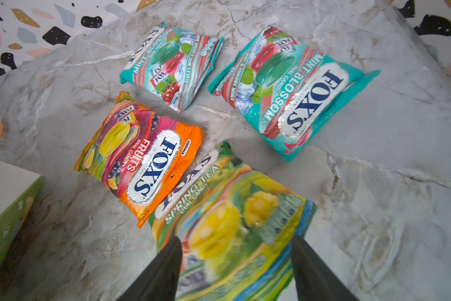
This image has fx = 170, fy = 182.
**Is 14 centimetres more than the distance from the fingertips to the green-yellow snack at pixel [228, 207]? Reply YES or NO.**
YES

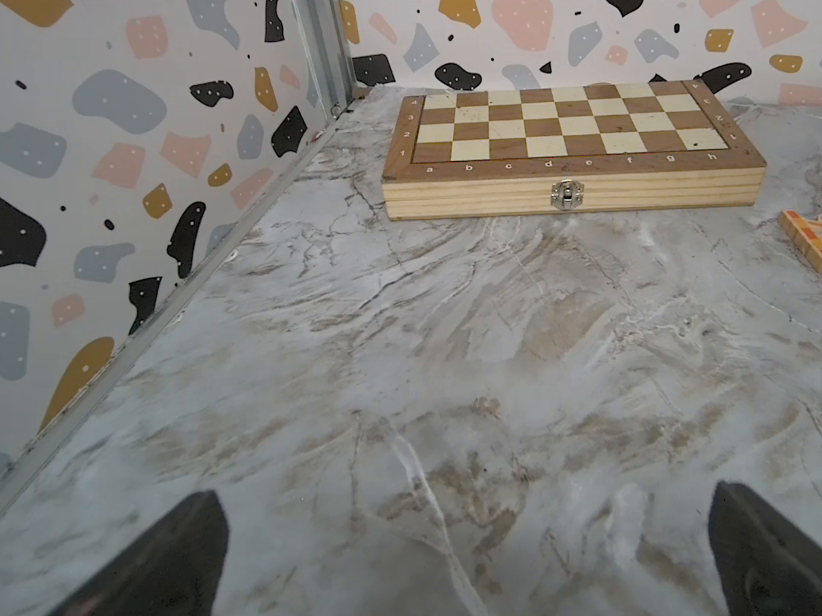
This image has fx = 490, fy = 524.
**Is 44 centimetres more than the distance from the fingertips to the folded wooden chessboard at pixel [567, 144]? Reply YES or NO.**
YES

